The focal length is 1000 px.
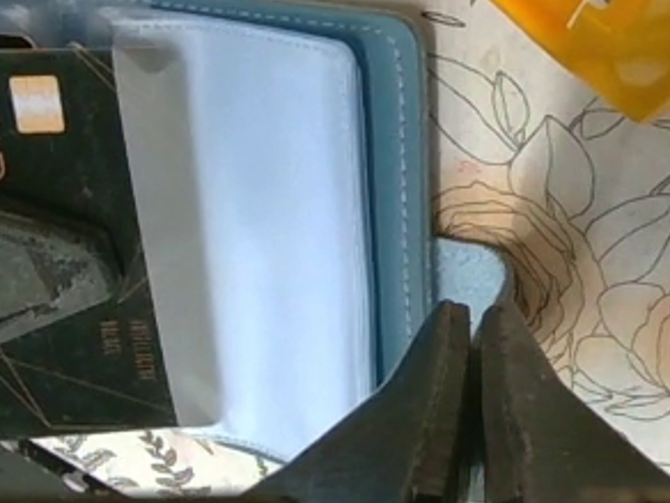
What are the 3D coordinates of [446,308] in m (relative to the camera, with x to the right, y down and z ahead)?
(0.016, 0.008, 0.138)

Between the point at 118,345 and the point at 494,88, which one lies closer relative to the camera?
the point at 494,88

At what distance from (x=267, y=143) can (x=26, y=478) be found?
155 mm

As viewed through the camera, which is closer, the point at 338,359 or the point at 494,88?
the point at 494,88

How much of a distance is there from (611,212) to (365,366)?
0.057 m

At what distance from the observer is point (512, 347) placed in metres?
0.117

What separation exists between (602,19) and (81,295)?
0.134 m

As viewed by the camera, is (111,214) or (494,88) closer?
(494,88)

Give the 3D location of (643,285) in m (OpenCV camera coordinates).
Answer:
(0.052, 0.006, 0.164)

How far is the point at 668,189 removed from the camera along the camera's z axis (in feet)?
0.504

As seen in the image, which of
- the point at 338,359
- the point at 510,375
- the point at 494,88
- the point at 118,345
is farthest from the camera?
the point at 118,345

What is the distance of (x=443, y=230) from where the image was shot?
180 millimetres

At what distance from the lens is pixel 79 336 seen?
0.219 meters

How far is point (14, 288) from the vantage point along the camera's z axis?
0.200m

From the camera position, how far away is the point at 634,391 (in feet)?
0.570

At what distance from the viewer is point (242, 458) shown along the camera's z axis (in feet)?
0.771

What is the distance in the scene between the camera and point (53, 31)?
0.201 meters

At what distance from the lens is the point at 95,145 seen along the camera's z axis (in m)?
0.197

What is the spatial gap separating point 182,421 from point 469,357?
0.400ft

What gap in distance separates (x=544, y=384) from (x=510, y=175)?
0.071m

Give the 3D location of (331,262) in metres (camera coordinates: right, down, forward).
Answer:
(0.000, 0.002, 0.184)

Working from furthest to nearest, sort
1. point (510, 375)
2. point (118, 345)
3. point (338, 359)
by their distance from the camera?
point (118, 345) → point (338, 359) → point (510, 375)

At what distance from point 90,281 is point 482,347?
0.343 feet
